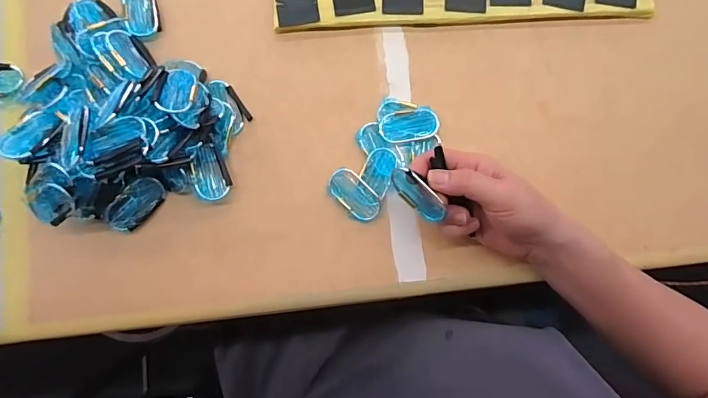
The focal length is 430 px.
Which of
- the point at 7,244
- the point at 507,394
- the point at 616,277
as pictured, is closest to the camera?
the point at 507,394

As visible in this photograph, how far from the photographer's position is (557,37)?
0.449 m

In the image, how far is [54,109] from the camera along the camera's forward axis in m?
0.381

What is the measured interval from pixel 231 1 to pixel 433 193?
0.300m

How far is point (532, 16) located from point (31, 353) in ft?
5.906

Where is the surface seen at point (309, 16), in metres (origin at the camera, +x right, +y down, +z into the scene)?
(-0.046, -0.186, 0.440)

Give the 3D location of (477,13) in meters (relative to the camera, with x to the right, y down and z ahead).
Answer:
(0.127, -0.192, 0.445)

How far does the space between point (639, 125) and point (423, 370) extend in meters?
0.329

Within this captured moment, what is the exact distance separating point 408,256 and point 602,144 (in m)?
0.227

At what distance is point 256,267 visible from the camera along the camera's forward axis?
0.422 meters

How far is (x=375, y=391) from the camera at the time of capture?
1.217 feet

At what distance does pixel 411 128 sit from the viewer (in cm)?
42.9

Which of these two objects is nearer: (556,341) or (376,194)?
(556,341)

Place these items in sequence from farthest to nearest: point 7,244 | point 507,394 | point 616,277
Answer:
point 7,244 → point 616,277 → point 507,394

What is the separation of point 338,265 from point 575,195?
246mm

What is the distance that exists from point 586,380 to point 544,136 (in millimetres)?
242

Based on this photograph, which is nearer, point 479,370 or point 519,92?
point 479,370

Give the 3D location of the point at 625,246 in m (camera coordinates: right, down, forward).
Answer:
(0.263, 0.046, 0.419)

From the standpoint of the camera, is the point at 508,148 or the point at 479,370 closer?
the point at 479,370

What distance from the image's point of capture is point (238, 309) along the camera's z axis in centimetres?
41.7

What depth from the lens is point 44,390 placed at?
1545 millimetres

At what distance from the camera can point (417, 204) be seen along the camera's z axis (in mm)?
370

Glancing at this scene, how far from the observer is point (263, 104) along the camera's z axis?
0.439 meters
